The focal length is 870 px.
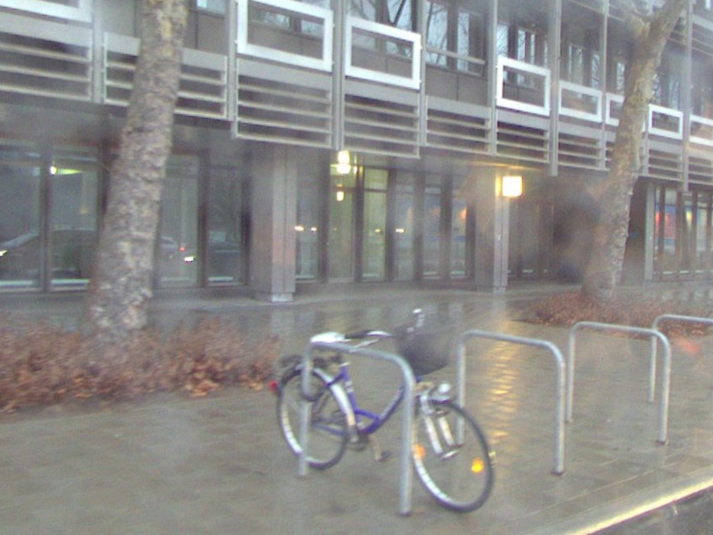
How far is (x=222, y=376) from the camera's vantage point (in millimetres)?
8175

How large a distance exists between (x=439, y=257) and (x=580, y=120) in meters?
6.74

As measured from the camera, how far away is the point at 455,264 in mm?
28462

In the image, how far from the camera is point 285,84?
16.7 meters

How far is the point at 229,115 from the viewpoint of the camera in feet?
47.2

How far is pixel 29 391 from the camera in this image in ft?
23.1

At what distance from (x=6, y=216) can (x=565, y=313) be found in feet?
60.9

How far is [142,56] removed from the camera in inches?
347

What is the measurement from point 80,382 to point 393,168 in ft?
55.3

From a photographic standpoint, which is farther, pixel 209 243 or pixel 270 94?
pixel 209 243

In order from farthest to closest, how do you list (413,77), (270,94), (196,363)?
(413,77) → (270,94) → (196,363)

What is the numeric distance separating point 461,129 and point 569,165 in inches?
193

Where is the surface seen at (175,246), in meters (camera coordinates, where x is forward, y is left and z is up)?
(19.64, 4.13, 0.46)

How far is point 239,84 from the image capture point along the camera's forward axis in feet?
47.9

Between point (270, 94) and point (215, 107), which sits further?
point (270, 94)

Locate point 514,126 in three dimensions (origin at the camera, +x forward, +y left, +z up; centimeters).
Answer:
(2045, -369, 320)

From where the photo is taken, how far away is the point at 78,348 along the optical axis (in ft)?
22.7

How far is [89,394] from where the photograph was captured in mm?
7332

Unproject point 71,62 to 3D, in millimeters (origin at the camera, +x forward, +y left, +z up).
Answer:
(13492, 4501, 3127)

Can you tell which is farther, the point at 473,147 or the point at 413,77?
the point at 473,147

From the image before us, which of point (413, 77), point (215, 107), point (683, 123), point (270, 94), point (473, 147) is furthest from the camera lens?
point (683, 123)

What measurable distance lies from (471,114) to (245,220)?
19.0 feet

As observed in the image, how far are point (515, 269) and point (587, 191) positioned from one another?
358 centimetres
